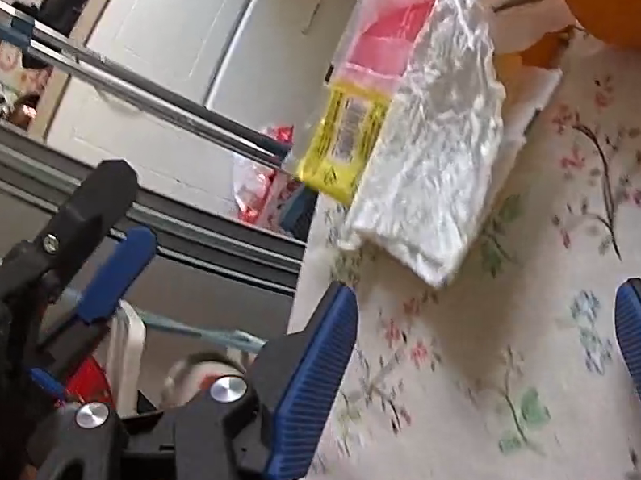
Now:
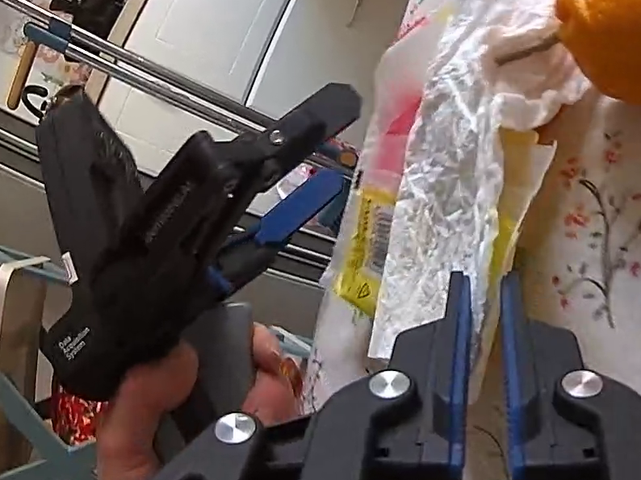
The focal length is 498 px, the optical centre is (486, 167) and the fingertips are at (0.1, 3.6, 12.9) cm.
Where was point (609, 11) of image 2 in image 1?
out of view
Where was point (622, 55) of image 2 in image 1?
out of view
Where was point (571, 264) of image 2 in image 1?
[571, 204]
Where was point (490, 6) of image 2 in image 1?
out of view
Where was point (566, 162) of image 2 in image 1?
[558, 109]
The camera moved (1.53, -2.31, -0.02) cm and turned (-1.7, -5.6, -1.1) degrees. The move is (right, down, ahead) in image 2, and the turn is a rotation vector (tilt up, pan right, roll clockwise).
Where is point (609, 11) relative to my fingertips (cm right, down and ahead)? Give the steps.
Same point in image 1: out of view, so can't triangulate
Depth ~ 12.6 cm
Right of the camera ~ 3.3 cm
Down from the camera ~ -4.2 cm
Offset = (right, down, depth) - fingertips = (3.3, -4.2, 12.6) - (0.1, 3.6, 12.9) = (3.2, -7.8, -0.3) cm
Would closing now pinch that exact spot? no
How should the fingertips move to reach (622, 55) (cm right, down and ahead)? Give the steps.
Same point in image 1: out of view, so can't triangulate
Depth ~ 13.1 cm
Right of the camera ~ 3.7 cm
Down from the camera ~ -3.1 cm
Offset = (right, down, depth) - fingertips = (3.7, -3.1, 13.1) - (0.1, 3.6, 12.9) = (3.6, -6.7, 0.2) cm
Would closing now pinch that exact spot? no
